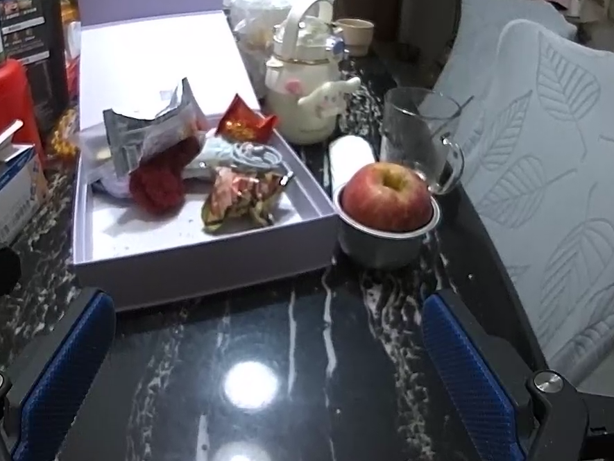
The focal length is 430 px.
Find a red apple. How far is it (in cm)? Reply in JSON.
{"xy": [387, 196], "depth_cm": 33.7}
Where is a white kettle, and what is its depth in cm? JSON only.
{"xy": [306, 87], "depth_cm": 51.2}
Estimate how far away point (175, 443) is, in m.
0.23
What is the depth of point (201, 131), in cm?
47.1
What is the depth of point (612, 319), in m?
0.30
